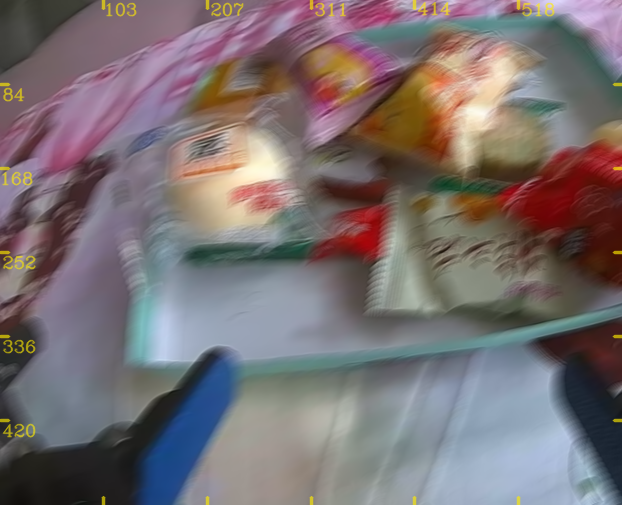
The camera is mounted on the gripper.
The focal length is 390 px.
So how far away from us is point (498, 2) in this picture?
11.2 in

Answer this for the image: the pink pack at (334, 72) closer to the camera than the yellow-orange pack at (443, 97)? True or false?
false

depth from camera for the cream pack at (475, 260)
6.0 in

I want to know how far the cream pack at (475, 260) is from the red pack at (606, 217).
2.3 in

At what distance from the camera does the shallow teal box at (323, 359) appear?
6.0 in

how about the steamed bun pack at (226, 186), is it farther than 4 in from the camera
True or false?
true

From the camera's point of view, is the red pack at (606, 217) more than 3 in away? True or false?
true

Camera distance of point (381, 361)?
5.8 in

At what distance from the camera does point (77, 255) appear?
10.5 in

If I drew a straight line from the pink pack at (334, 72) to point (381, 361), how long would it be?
5.5 in

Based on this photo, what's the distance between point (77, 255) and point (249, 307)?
6.7 in

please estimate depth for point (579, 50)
8.0 in

